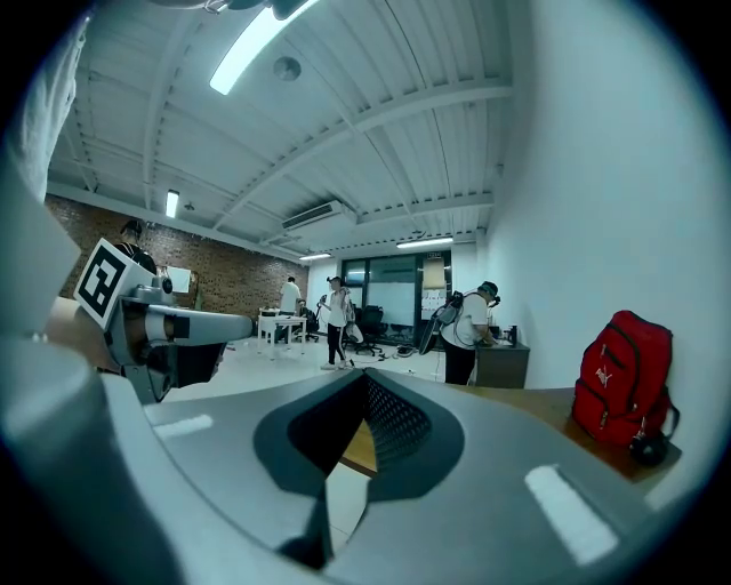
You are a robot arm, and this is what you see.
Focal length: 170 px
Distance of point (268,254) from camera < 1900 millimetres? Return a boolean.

False

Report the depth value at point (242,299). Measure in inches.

162.8 inches, roughly.

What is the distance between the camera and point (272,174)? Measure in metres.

The camera is 1.869 metres from point (272,174).

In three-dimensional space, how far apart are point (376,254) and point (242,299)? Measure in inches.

About 157.1 inches.

